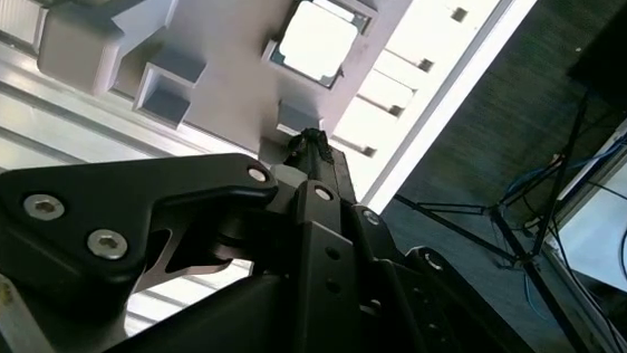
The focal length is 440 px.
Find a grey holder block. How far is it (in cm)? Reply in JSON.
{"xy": [171, 76], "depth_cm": 28.5}
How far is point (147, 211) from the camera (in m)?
0.087
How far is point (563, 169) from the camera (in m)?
1.089
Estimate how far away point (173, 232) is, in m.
0.100
